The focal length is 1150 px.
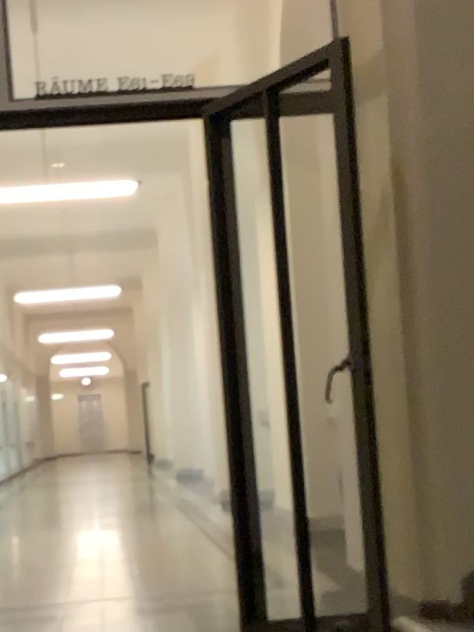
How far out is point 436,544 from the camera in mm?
4072

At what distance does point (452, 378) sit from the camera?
4084mm

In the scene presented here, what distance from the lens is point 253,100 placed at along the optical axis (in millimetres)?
4415

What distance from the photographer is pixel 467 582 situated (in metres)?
4.05

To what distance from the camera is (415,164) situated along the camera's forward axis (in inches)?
163

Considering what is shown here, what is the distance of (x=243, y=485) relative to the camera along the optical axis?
4.55 meters

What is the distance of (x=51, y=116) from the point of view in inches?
182

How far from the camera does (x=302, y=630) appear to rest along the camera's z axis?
4182mm

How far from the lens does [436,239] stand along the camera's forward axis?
4.12 metres
